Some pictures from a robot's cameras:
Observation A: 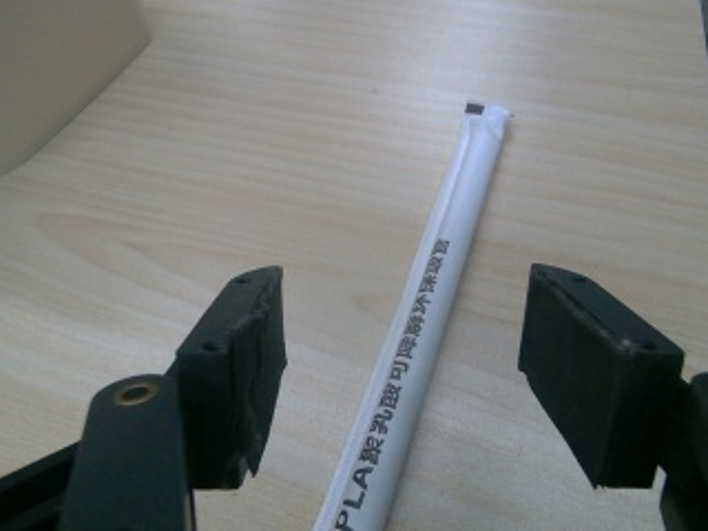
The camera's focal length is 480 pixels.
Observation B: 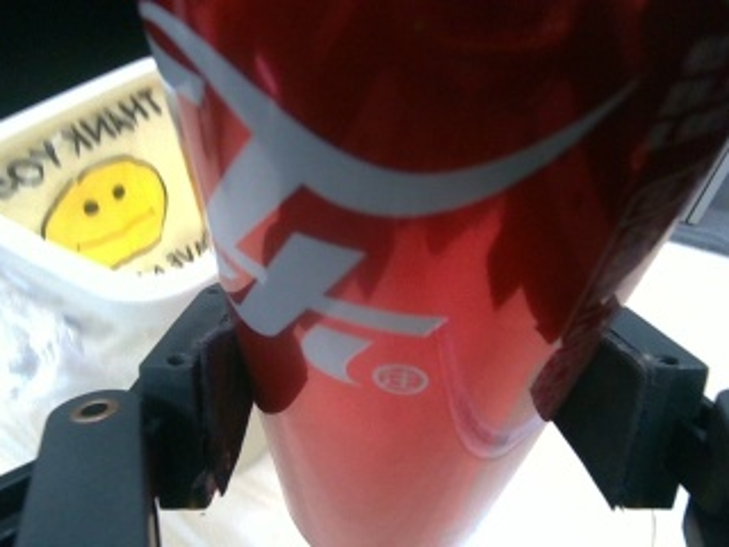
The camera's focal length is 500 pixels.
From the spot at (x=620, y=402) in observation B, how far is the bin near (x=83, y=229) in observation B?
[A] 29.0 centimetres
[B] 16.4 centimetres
[A] 29.0 centimetres
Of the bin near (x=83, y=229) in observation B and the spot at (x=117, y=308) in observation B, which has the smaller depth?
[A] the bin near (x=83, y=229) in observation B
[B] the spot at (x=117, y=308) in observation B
[B] the spot at (x=117, y=308) in observation B
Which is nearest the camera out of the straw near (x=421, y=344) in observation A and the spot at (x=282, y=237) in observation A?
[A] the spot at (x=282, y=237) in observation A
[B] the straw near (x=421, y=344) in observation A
[B] the straw near (x=421, y=344) in observation A
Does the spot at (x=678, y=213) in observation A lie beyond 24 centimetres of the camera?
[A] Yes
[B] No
[B] No
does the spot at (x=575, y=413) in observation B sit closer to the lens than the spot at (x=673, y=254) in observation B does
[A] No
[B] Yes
[B] Yes
